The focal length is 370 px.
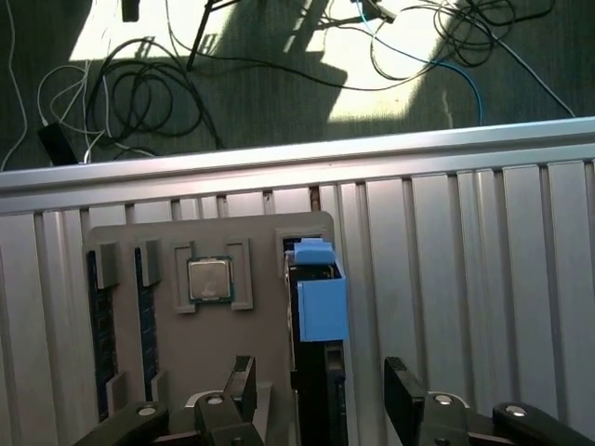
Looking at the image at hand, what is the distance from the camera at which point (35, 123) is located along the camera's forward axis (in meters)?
1.155

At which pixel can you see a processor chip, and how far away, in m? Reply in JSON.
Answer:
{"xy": [209, 278], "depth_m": 0.296}

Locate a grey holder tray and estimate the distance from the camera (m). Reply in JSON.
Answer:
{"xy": [261, 233], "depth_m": 0.307}

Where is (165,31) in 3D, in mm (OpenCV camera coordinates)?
(-412, -617, 1142)

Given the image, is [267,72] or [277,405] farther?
[267,72]

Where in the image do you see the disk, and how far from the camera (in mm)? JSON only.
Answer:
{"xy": [315, 371], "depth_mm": 161}

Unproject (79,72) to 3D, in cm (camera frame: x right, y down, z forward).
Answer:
(-69.0, -49.1, 115.1)

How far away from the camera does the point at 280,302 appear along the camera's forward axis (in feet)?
1.011

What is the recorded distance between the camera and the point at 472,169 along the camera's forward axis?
1.036 ft

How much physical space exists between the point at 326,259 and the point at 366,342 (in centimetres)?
19.3

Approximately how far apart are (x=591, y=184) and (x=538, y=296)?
0.357 ft

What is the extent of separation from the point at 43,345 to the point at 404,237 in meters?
0.326

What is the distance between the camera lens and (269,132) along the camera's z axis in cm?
114.1

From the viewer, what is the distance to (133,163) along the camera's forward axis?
314 mm

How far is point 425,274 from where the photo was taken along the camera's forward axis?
1.041 ft

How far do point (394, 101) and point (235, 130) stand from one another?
0.502 m

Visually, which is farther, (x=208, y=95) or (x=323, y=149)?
(x=208, y=95)

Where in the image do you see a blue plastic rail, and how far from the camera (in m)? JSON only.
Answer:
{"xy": [322, 299], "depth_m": 0.157}

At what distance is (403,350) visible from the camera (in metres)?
0.318

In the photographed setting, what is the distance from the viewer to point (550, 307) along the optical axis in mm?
318
